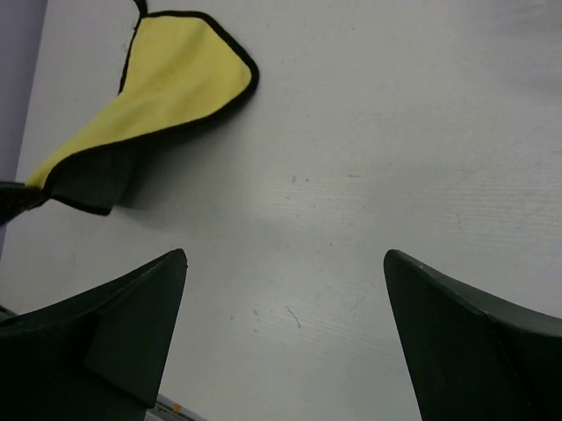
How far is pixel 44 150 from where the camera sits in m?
0.627

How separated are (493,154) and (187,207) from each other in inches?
12.70

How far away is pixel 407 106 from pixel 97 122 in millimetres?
303

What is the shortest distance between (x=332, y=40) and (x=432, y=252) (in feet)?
0.742

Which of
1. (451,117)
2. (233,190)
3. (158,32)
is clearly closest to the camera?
(451,117)

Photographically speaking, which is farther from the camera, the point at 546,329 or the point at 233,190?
the point at 233,190

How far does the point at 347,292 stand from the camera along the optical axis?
30.6cm

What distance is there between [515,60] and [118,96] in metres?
0.386

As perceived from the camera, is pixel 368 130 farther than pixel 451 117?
Yes

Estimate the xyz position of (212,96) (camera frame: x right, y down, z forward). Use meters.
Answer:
(-0.085, -0.135, 0.386)

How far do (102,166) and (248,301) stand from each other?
0.224 m

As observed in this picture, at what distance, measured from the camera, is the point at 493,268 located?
25.1 centimetres

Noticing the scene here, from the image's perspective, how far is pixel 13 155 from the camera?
27.39 inches

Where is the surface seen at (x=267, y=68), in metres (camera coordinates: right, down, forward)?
(-0.023, -0.163, 0.380)

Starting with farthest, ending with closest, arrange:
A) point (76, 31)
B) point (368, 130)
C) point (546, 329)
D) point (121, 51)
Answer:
1. point (76, 31)
2. point (121, 51)
3. point (368, 130)
4. point (546, 329)

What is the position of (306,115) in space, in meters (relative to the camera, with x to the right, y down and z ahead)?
(0.019, -0.101, 0.347)

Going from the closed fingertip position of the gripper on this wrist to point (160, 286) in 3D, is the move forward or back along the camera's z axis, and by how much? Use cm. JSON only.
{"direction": "back", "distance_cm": 3.1}

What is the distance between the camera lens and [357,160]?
0.315 metres

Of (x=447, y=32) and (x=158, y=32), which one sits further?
(x=158, y=32)

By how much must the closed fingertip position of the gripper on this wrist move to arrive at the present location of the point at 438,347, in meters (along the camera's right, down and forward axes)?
(0.044, 0.020, -0.052)

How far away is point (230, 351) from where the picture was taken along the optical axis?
0.363 meters

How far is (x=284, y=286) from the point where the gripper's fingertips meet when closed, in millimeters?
196

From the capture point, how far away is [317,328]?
1.037ft

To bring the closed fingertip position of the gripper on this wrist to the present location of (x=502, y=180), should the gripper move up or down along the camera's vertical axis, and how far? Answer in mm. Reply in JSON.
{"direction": "up", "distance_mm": 45}

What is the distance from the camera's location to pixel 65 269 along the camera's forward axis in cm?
54.5

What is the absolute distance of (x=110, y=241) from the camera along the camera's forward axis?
0.493m

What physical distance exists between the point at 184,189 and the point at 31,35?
593 millimetres
